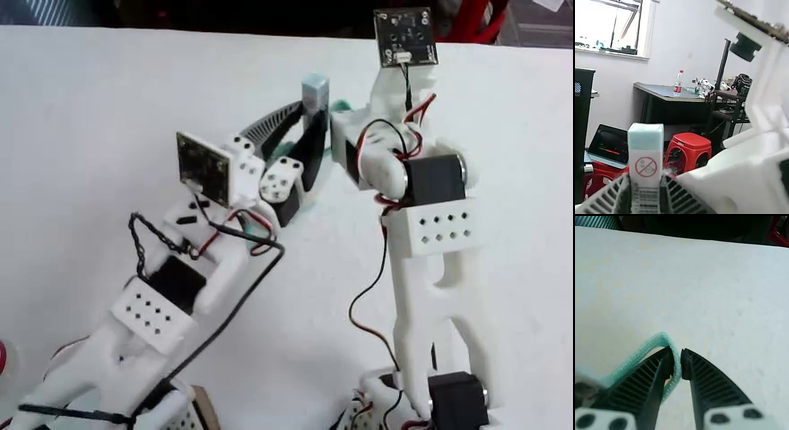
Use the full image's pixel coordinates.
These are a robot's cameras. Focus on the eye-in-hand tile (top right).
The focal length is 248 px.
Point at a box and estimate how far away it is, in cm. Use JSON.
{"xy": [645, 203], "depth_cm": 13.0}
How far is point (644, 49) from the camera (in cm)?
248.4
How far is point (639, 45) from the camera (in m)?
2.50
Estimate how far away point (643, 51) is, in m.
2.49
